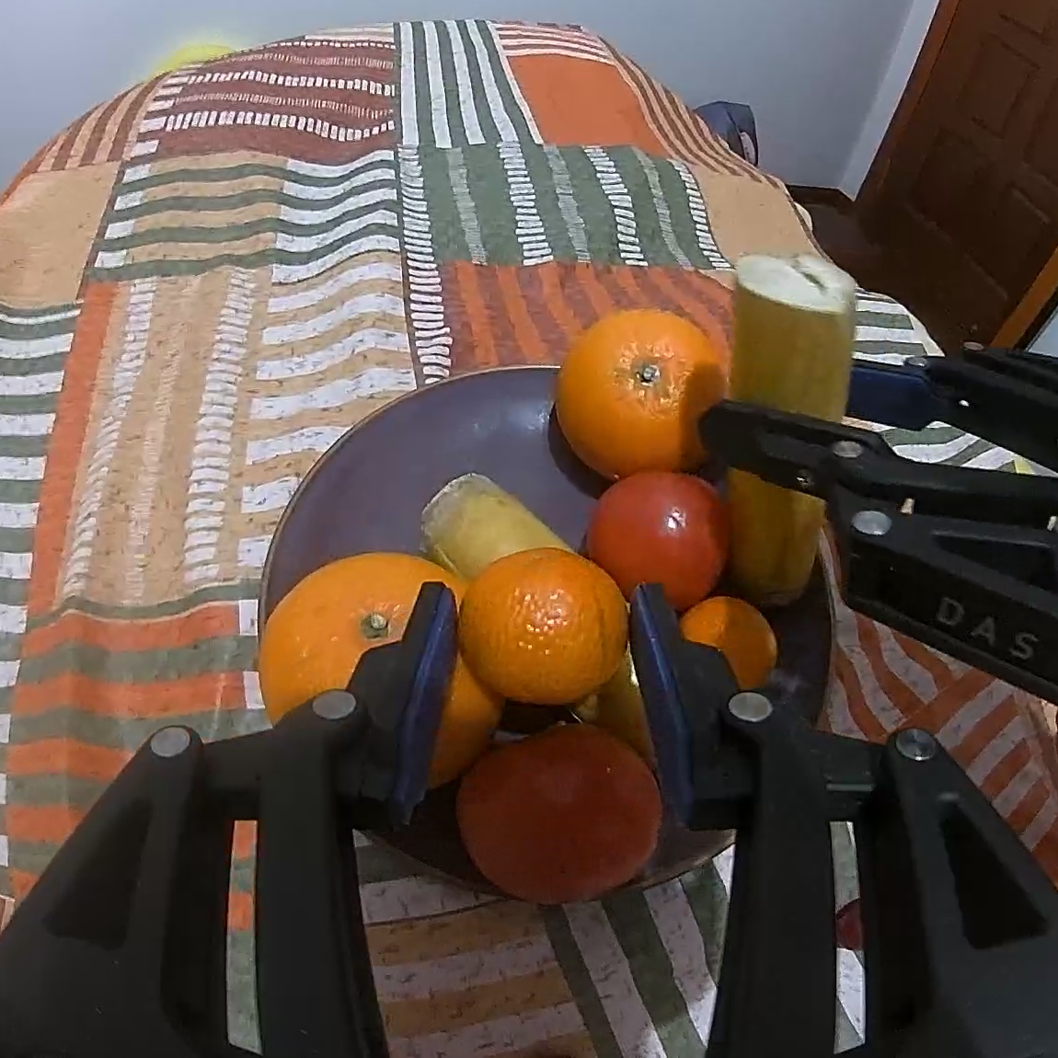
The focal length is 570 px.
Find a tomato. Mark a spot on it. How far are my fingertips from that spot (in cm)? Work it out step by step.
Where the fingertips would meet: pixel (548, 602), depth ≈ 13.1 cm
Tomato: pixel (661, 528), depth ≈ 16.5 cm
Forward = object depth − fingertip depth = 16.5 − 13.1 = 3.4 cm
Right of the fingertips ≈ 3.4 cm
Down from the fingertips ≈ -1.3 cm
Straight-line distance = √(forward² + right² + down²) = √(3.4² + 3.4² + (-1.3)²) = 5.0 cm
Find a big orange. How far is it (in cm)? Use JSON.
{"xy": [354, 603], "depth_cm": 12.6}
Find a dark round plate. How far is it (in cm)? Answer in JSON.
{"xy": [364, 495], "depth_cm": 19.1}
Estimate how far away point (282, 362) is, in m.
0.235
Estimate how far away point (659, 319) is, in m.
0.196
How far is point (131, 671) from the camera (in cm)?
14.5
